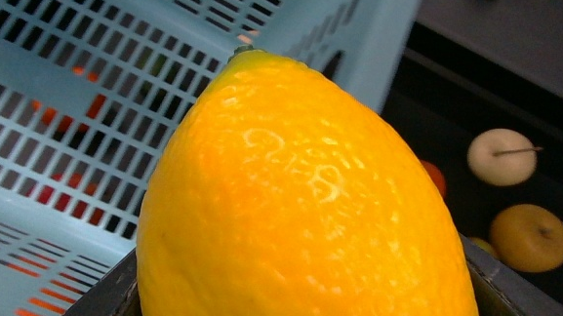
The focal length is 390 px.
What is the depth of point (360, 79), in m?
0.167
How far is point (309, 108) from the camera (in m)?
0.069
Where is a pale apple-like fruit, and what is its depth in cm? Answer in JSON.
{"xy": [502, 156], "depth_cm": 53.9}
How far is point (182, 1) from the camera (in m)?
0.330
